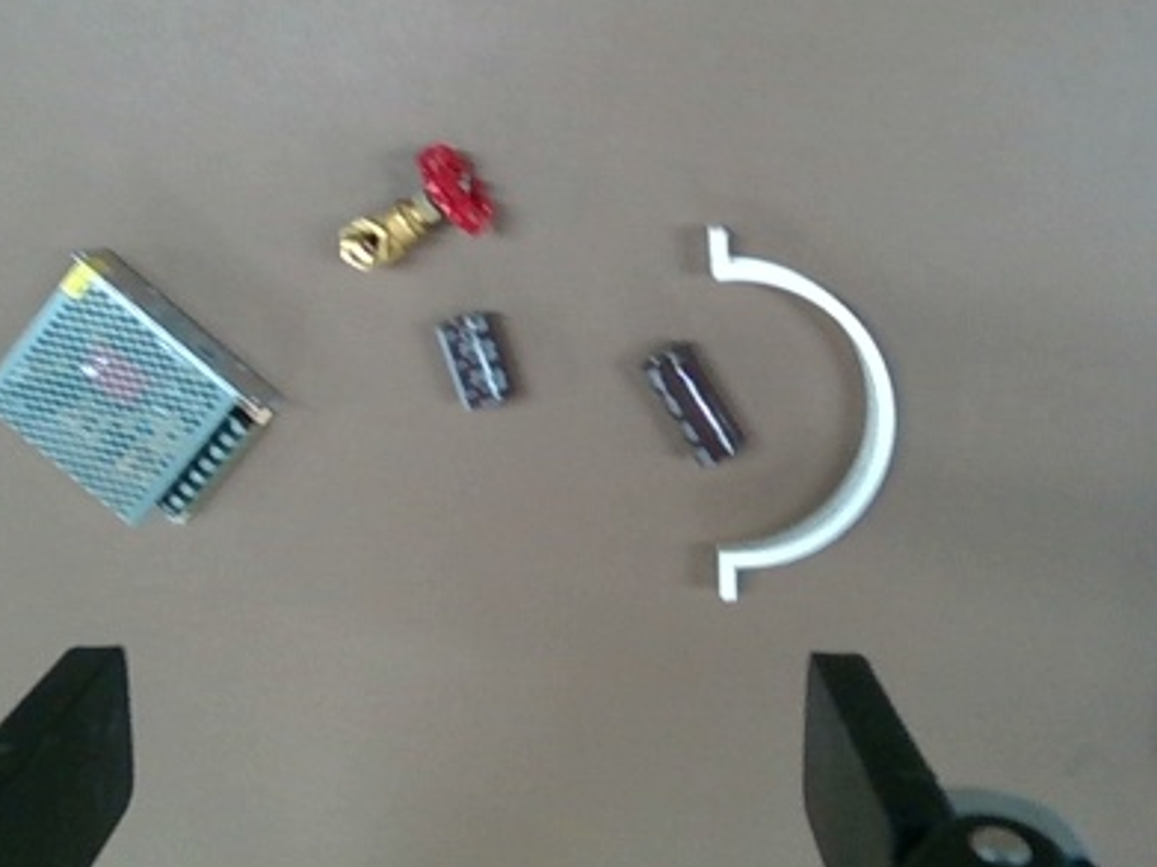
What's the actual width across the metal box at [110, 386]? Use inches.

5.1

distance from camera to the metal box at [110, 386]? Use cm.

61.3

